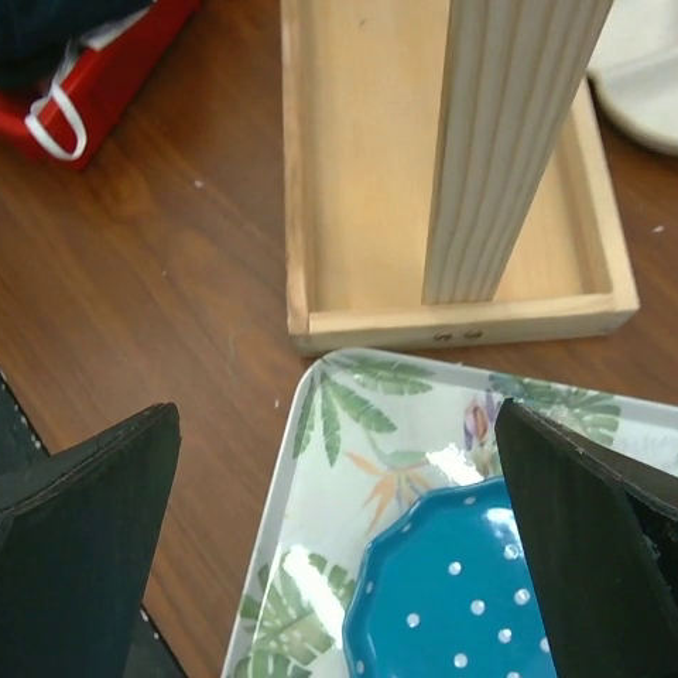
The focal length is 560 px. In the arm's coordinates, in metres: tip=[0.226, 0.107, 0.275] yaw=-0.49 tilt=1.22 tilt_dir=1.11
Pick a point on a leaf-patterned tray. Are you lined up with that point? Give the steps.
Leaf-patterned tray: pixel (384, 427)
Where the gripper would land if lowered vertically: (376, 495)
Offset right in the image ≈ 0.007 m
Offset up in the image ≈ 0.048 m
Image right, in the arm's axes = (cos(yaw), sin(yaw)) = (cos(-0.49), sin(-0.49)) = (0.882, -0.471)
Image up, in the arm's axes = (-sin(yaw), cos(yaw)) = (0.471, 0.882)
Move = offset right × image right + offset up × image up = 0.007 × (0.882, -0.471) + 0.048 × (0.471, 0.882) = (0.029, 0.039) m
Target = tip + move = (0.226, 0.107) + (0.029, 0.039) = (0.255, 0.146) m
Distance to move = √(0.029² + 0.039²) = 0.049 m
Lined up (within 0.02 m)? 0.049 ≥ 0.02, so no
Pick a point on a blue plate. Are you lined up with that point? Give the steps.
Blue plate: pixel (445, 606)
Where the gripper would land if lowered vertically: (376, 495)
Offset right in the image ≈ 0.043 m
Offset up in the image ≈ -0.071 m
Image right, in the arm's axes = (cos(yaw), sin(yaw)) = (cos(-0.49), sin(-0.49)) = (0.882, -0.471)
Image up, in the arm's axes = (-sin(yaw), cos(yaw)) = (0.471, 0.882)
Move = offset right × image right + offset up × image up = 0.043 × (0.882, -0.471) + (-0.071) × (0.471, 0.882) = (0.004, -0.083) m
Target = tip + move = (0.226, 0.107) + (0.004, -0.083) = (0.230, 0.024) m
Distance to move = √(0.004² + (-0.083)²) = 0.083 m
Lined up (within 0.02 m)? 0.083 ≥ 0.02, so no
